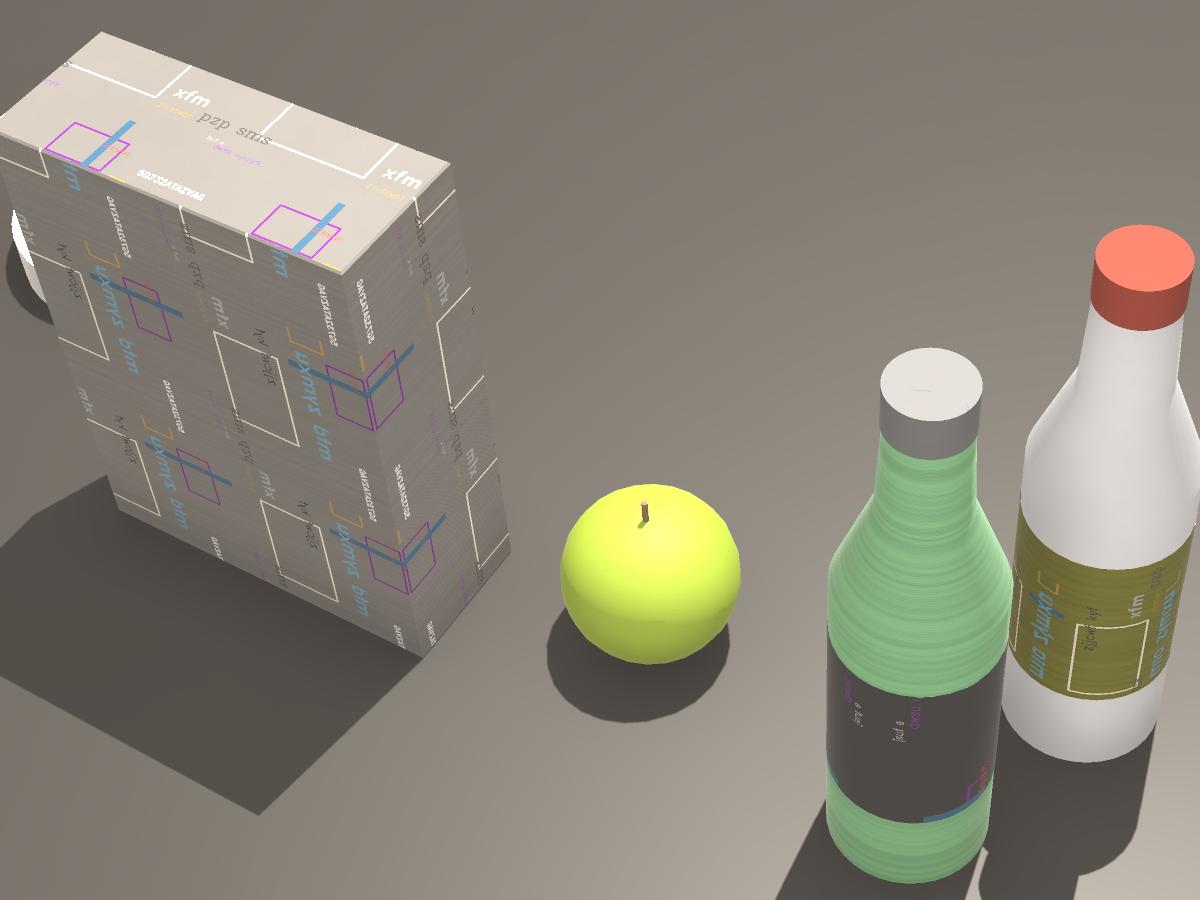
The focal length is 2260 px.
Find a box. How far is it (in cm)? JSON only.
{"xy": [266, 332], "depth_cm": 79.9}
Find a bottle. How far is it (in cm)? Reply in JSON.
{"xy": [917, 637], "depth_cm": 71.5}
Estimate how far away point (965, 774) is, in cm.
77.6
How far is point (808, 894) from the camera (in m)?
0.820
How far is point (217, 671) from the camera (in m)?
0.907
